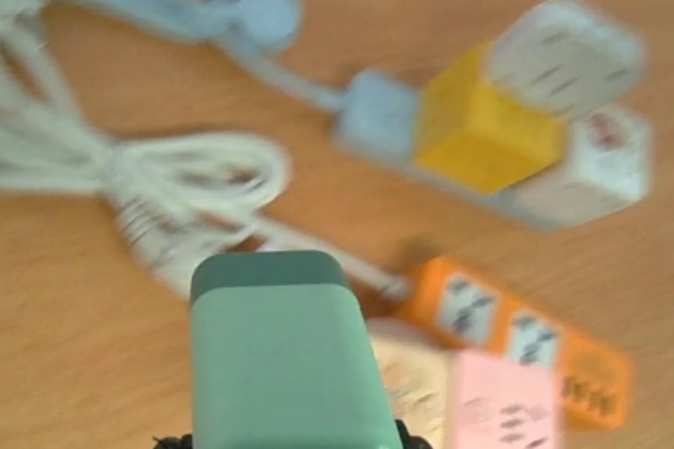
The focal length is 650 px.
<question>Would turning the camera to the right make the white plug at [600, 179] drift toward the edge of the frame? Answer in JSON.</question>
<answer>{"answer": "no"}</answer>
<question>Relative to the white plug at [600, 179], is the camera's pointing error a leftward one? Answer in JSON.</question>
<answer>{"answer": "yes"}</answer>
